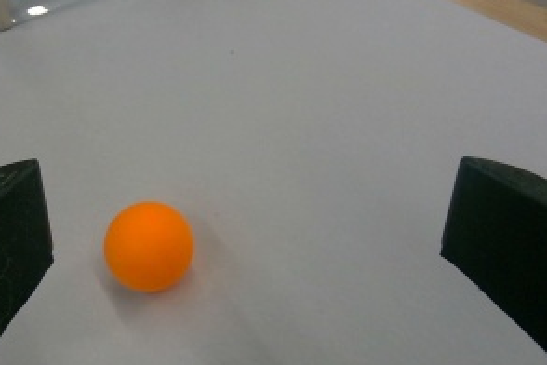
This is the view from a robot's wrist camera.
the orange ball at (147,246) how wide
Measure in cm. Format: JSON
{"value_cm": 3.8}
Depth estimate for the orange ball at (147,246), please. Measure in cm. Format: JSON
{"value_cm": 17.1}
